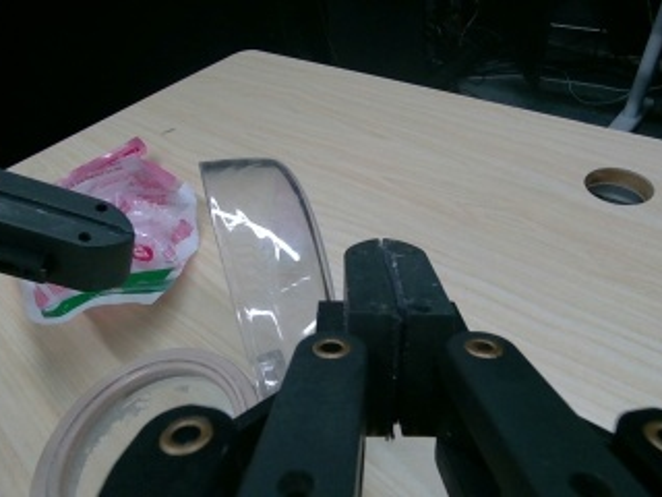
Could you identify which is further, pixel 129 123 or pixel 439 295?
pixel 129 123

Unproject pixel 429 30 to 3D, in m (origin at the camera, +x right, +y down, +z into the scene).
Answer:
(0.350, -0.776, 1.584)

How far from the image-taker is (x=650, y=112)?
1466 millimetres

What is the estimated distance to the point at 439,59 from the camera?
1.76 metres

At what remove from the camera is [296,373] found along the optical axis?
0.07 m

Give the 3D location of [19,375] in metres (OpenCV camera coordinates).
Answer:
(-0.207, 0.085, 0.302)

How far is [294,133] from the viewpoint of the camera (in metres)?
0.48

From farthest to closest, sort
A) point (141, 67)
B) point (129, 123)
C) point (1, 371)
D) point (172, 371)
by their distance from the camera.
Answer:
point (141, 67) > point (129, 123) > point (1, 371) > point (172, 371)

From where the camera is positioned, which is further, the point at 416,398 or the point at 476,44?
the point at 476,44

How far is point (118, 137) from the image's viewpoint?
531 mm

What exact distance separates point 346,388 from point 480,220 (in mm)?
310

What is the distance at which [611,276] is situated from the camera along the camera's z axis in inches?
11.50

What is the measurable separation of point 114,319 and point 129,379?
167 mm

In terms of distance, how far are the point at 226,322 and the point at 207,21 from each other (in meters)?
1.34

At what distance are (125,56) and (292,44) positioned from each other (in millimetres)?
590

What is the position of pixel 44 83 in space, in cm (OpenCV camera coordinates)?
(-62.9, -36.2, 99.4)

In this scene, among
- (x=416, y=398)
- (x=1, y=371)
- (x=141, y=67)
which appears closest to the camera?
(x=416, y=398)

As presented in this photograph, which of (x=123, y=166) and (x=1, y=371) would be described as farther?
(x=123, y=166)

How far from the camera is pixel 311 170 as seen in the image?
1.398ft

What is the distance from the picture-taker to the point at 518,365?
6.6cm

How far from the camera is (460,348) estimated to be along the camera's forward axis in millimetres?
70

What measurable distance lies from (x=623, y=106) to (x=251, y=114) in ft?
5.09

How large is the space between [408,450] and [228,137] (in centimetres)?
37.7
